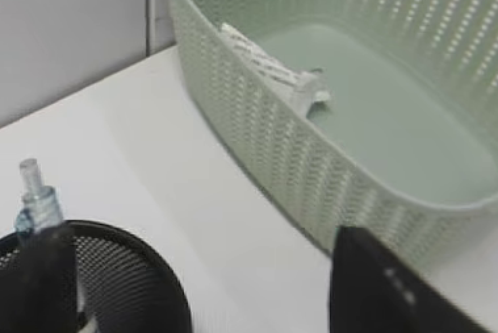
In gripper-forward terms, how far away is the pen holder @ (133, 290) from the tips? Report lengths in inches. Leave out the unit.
3.7

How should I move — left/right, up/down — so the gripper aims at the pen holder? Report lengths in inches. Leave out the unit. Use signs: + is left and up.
+0.9, -3.0

